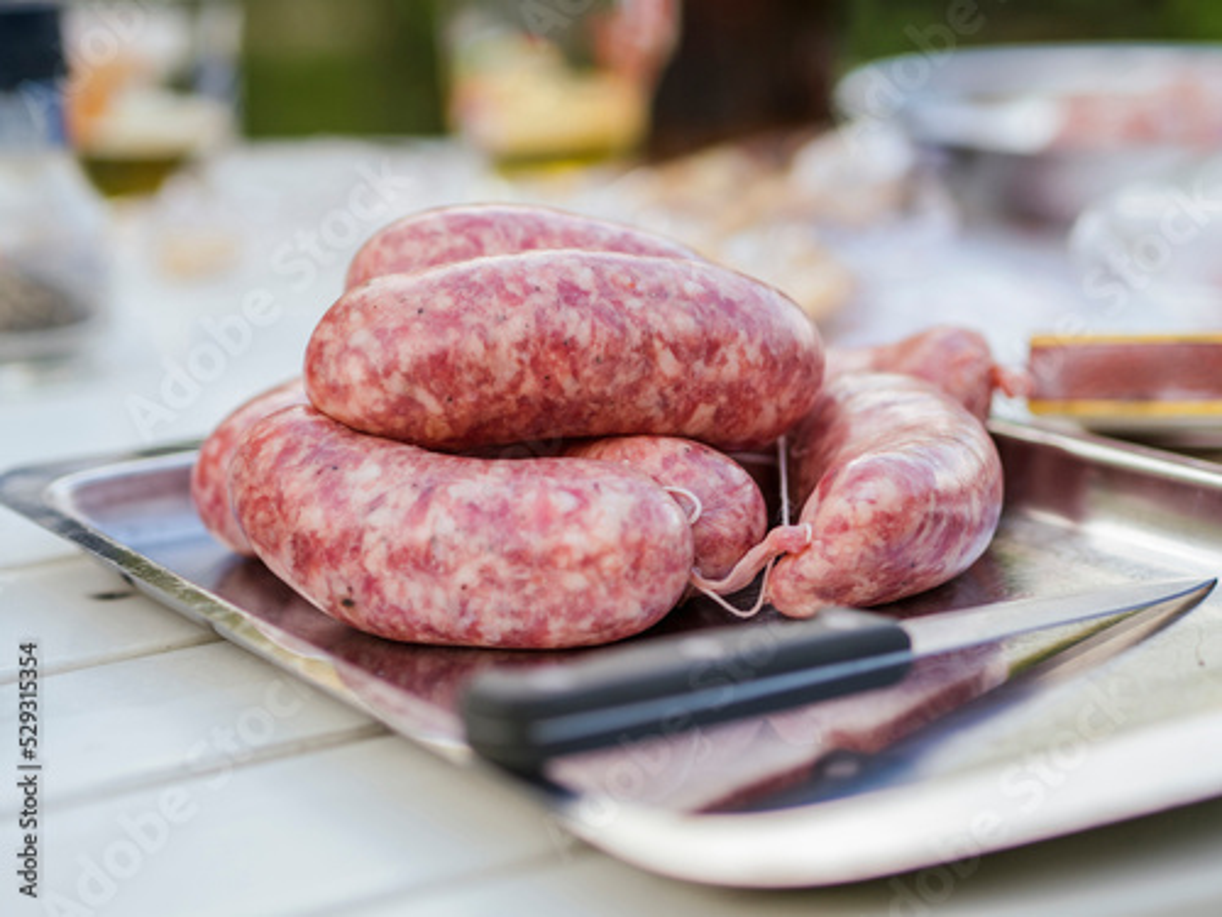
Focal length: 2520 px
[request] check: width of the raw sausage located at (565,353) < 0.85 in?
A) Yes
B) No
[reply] B)
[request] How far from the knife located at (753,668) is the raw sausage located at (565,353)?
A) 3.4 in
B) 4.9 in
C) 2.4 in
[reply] B)
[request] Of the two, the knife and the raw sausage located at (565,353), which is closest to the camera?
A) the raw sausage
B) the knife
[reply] B)
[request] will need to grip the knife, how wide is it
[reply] 0.7 in
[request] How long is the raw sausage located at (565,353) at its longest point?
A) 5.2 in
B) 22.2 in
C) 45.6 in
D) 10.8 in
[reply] A)
